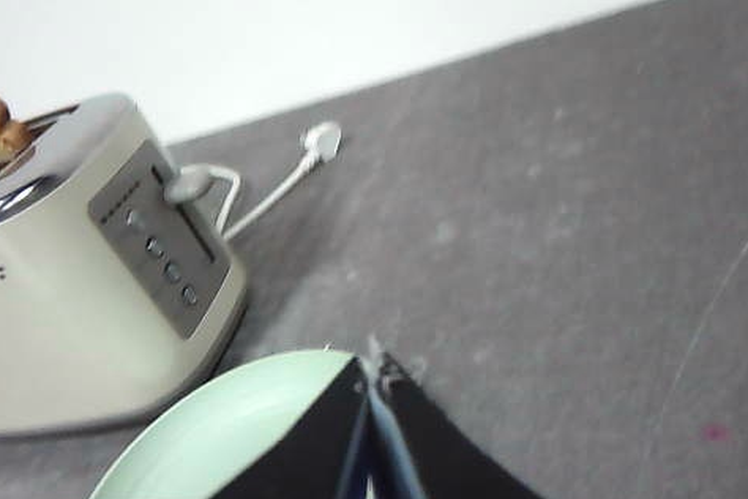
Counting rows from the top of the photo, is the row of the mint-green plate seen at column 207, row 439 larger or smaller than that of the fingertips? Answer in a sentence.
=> The row number is larger for the mint-green plate seen at column 207, row 439.
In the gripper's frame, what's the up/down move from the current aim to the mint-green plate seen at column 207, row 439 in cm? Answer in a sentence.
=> The vertical component of the mint-green plate seen at column 207, row 439's offset from the gripper axis, in the wrist image, is 18.8 cm down.
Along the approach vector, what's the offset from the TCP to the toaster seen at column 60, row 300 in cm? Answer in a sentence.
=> The axial distance from the jaws to the toaster seen at column 60, row 300 is 24.4 cm.
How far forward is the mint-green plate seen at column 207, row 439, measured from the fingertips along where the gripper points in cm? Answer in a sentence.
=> The remaining forward travel before the fingers are even with the mint-green plate seen at column 207, row 439 is 22.8 cm.
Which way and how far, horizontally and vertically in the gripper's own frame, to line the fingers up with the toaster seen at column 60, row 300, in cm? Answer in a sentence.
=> The alignment correction needed for the toaster seen at column 60, row 300 in the end effector's frame is 17.3 cm to the left and 10.5 cm down.
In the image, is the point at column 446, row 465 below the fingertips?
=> Yep.
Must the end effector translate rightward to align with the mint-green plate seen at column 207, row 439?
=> Nope
